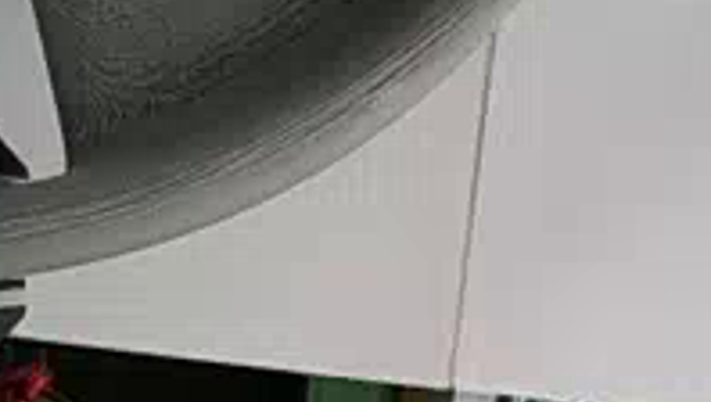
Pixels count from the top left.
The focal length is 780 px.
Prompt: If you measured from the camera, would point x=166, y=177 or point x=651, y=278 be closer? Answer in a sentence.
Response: It's point x=166, y=177.

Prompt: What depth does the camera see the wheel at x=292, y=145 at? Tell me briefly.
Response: Depth: 127 millimetres.

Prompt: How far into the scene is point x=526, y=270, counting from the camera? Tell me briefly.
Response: 377 millimetres from the camera.

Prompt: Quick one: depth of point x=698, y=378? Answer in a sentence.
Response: It's about 378 millimetres away.

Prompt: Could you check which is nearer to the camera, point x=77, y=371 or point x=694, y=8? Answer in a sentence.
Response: Point x=694, y=8 sits closer.

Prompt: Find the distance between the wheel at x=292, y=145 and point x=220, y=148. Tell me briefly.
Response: Close to 12 millimetres.

